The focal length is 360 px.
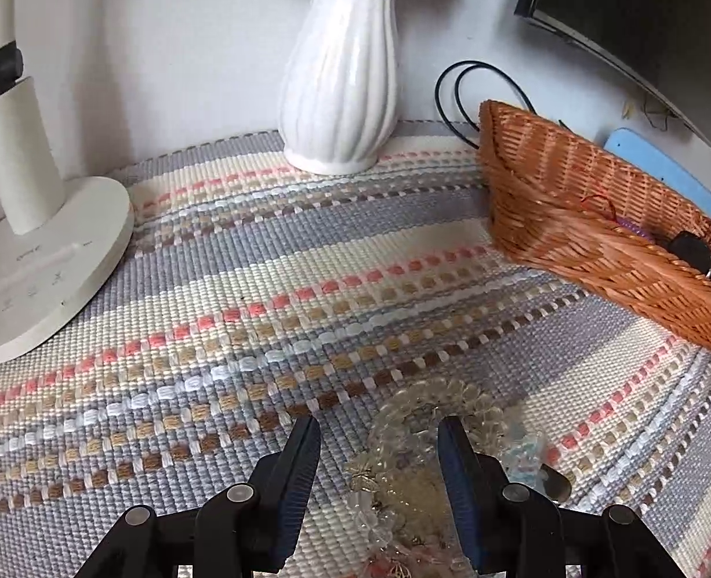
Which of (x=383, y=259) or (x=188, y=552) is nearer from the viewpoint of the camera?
(x=188, y=552)

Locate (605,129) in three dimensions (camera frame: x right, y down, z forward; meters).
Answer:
(0.458, -0.321, 0.508)

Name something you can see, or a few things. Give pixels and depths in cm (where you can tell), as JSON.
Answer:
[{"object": "white vase", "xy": [343, 68], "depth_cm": 19.5}, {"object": "striped cloth", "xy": [272, 311], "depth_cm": 16.8}, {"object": "orange wicker basket", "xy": [591, 236], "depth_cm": 14.9}, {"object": "light blue hair clip", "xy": [525, 450]}, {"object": "dark monitor", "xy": [649, 10]}]

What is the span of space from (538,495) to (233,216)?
214mm

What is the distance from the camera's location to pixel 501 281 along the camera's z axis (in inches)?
8.04

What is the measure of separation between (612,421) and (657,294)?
0.319 feet

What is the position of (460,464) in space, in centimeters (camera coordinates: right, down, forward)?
(2.7, 4.6, 8.3)

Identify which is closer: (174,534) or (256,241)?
(174,534)

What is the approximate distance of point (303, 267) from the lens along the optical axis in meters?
0.190

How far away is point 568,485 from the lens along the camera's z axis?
11.6cm

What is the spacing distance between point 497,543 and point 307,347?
116 millimetres

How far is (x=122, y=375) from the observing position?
133mm

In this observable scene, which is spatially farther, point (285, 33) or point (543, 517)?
point (285, 33)

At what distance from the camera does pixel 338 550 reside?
0.325 ft

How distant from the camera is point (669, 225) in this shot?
0.266 meters

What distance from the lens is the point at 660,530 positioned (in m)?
0.098

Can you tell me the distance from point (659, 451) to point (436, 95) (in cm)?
37.9

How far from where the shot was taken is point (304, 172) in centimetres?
26.1
